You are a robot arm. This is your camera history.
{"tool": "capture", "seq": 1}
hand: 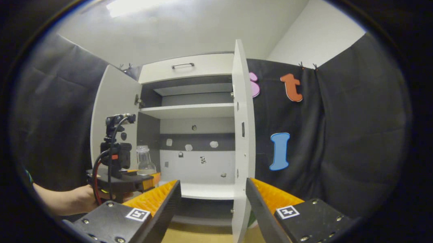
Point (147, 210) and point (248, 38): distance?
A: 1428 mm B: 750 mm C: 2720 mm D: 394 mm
C
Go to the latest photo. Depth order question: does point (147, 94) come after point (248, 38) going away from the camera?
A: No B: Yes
A
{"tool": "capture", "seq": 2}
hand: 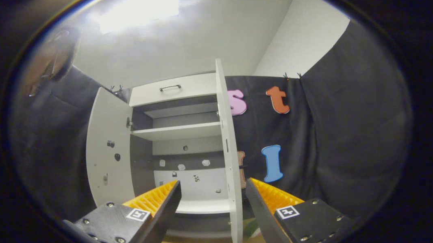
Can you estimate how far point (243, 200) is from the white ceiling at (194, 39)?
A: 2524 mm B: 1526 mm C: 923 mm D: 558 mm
A
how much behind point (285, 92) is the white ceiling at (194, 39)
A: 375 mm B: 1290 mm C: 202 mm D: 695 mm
D
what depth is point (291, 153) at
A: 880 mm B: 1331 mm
A
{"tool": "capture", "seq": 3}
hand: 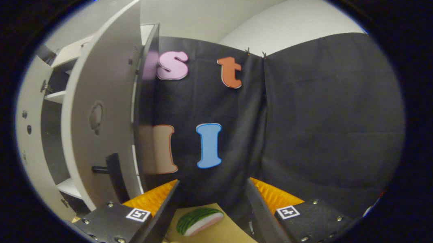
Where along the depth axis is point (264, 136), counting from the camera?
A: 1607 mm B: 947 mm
B
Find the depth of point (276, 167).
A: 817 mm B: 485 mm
A
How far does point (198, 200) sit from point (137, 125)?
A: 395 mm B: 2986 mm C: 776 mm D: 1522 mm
C
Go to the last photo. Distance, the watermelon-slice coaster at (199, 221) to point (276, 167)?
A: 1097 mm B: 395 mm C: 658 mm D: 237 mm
C
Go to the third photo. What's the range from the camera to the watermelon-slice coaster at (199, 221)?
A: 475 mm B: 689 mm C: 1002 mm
A
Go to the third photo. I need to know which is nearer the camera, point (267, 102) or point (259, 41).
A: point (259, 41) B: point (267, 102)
B
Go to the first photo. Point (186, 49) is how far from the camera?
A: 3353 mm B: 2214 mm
B
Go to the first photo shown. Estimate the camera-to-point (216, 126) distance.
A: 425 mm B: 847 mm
B
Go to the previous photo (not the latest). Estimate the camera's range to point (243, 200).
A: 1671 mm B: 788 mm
B
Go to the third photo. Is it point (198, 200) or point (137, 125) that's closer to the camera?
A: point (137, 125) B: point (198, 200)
A
